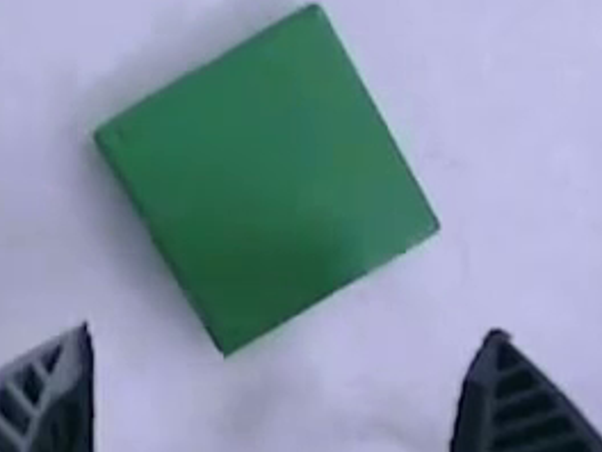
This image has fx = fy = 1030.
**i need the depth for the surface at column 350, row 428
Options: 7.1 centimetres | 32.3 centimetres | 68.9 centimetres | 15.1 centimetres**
15.1 centimetres

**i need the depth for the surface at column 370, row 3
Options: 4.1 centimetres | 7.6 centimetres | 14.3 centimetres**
14.3 centimetres

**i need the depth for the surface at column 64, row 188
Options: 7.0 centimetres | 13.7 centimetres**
13.7 centimetres

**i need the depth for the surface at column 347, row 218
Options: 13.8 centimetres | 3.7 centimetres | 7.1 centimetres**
13.8 centimetres

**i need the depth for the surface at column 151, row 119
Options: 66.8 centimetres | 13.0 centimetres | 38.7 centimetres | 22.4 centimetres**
13.0 centimetres

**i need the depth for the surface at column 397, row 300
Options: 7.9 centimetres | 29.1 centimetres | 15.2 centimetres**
15.2 centimetres

